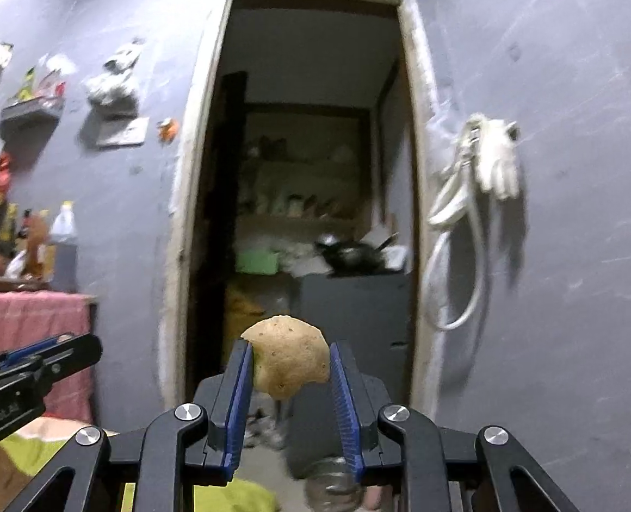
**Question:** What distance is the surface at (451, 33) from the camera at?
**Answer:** 3.0 feet

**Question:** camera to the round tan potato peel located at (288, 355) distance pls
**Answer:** 0.4 feet

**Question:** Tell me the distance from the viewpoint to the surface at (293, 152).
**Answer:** 7.3 feet

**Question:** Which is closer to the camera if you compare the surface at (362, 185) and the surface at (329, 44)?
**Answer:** The surface at (329, 44)

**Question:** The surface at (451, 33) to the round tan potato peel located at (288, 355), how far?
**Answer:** 4.1 feet

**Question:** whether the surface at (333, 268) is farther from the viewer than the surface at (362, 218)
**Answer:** No

